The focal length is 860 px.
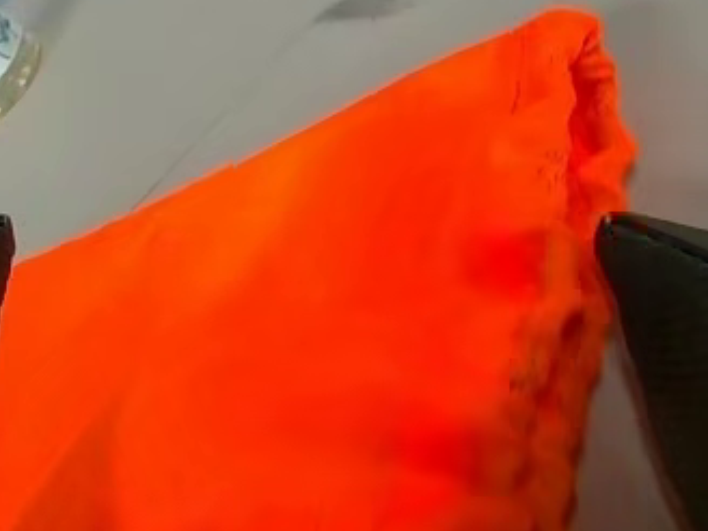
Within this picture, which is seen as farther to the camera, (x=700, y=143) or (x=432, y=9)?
(x=432, y=9)

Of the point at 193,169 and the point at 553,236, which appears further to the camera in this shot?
the point at 193,169

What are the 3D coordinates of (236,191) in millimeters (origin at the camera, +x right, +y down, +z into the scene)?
(-22, -14, 158)

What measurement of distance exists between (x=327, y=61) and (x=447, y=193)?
0.099m

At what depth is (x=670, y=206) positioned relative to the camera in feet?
0.373

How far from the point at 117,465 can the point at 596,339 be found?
0.231ft

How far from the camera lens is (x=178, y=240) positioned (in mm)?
162

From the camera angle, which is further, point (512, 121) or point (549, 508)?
point (512, 121)

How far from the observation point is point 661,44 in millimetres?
131

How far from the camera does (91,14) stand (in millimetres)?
380

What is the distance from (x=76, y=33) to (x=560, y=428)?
1.124ft

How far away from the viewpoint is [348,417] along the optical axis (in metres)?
0.103

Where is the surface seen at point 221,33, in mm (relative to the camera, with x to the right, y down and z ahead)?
(-42, -73, 262)

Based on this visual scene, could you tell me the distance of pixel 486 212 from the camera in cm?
10.8

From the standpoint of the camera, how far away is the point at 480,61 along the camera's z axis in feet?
0.436

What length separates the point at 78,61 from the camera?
353 millimetres

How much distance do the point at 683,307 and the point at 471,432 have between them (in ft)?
0.079

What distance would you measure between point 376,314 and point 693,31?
6.3 centimetres

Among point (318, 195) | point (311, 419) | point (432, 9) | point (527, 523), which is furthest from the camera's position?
point (432, 9)

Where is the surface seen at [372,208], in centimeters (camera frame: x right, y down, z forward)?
(0.2, -0.9, 12.8)

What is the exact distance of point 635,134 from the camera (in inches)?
4.89

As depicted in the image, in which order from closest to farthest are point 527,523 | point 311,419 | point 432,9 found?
point 527,523 < point 311,419 < point 432,9

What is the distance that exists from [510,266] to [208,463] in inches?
1.87
